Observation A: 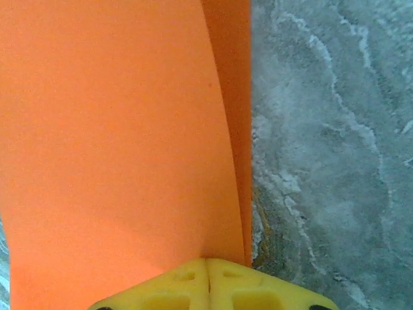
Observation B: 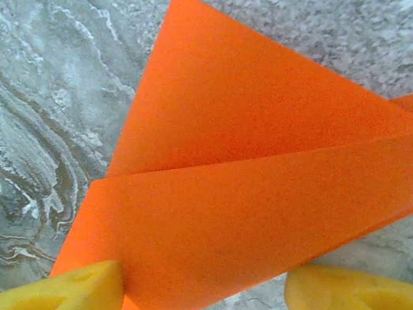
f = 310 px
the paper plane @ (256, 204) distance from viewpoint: 8 cm
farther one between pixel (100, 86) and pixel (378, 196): pixel (100, 86)
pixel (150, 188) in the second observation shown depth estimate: 9 cm
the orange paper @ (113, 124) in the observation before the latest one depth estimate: 9 cm
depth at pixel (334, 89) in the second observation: 7 cm
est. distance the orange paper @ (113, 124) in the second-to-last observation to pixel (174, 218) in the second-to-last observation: 3 cm
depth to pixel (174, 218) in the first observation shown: 9 cm
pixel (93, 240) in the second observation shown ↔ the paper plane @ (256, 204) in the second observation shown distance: 6 cm
